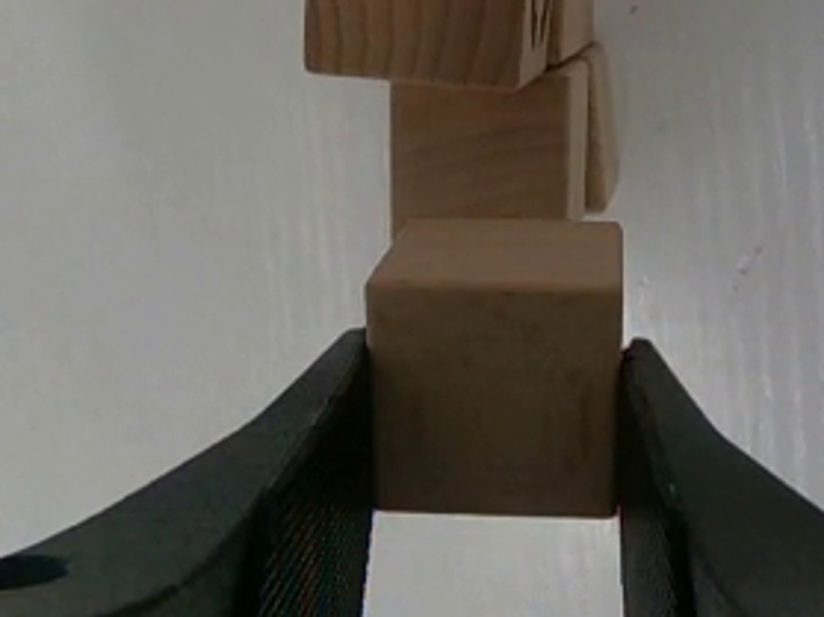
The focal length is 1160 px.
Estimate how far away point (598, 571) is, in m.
0.265
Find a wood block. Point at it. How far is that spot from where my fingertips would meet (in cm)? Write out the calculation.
Where the fingertips would meet: at (498, 363), depth: about 14.9 cm
Wood block: at (494, 314), depth: about 12.9 cm
Ahead = object depth - fingertip depth = 12.9 - 14.9 = -2.0 cm
Right of the fingertips: about 0.0 cm
Down from the fingertips: about -0.8 cm
Total distance = sqrt(ahead^2 + right^2 + down^2) = sqrt((-2.0)^2 + 0.0^2 + (-0.8)^2) = 2.2 cm
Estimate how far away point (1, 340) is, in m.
0.274
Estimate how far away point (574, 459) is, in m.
0.132
